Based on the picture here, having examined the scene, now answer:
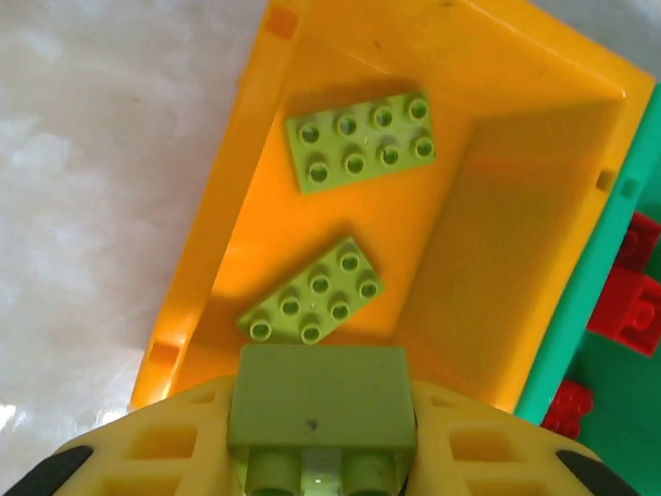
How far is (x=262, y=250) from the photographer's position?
7.44 inches

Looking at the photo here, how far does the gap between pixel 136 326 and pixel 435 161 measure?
0.15 metres

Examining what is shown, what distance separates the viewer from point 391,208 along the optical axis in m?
0.20

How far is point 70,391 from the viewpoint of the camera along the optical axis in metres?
0.18

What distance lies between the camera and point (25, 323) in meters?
0.17

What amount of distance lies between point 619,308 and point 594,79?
0.375ft

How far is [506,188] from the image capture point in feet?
0.56

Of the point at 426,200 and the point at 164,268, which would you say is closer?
the point at 164,268

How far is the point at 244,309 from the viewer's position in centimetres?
19.2

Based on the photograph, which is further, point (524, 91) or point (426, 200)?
point (426, 200)

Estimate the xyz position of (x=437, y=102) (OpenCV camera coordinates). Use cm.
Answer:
(4.9, -6.6, 19.5)

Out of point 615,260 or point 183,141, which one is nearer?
point 183,141

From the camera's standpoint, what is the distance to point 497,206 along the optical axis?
0.568 feet

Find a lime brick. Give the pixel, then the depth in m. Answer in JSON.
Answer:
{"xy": [322, 401], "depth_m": 0.074}

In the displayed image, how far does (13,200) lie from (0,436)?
4.04 inches

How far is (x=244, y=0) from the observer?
16.9 cm

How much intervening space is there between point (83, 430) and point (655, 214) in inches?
11.99

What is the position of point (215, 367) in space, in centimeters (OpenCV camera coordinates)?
(-5.0, 5.2, 18.6)
